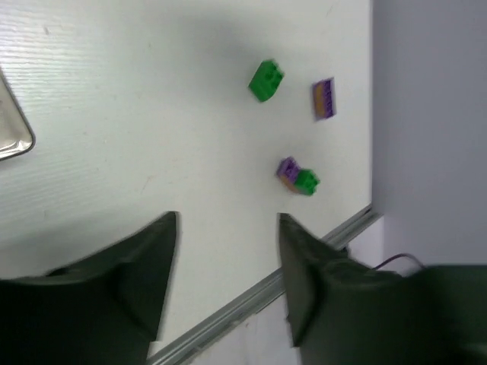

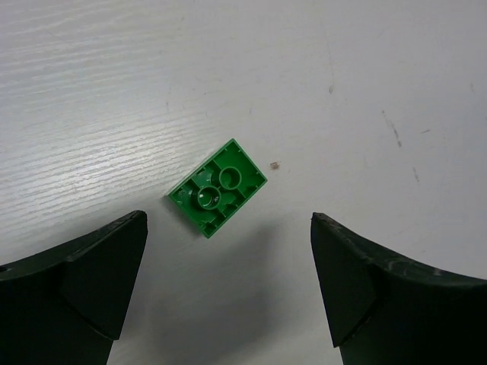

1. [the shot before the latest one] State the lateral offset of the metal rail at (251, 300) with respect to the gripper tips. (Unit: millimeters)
Around 26 millimetres right.
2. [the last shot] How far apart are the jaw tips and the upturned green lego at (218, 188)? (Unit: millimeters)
That's about 22 millimetres.
